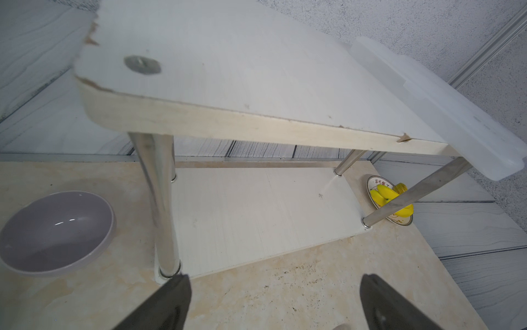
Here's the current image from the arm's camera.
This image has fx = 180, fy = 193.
Relative to the gripper, the lilac bowl at (56, 231) is on the left.
The gripper's remaining advance to be level with the lilac bowl at (56, 231) is fifteen centimetres.
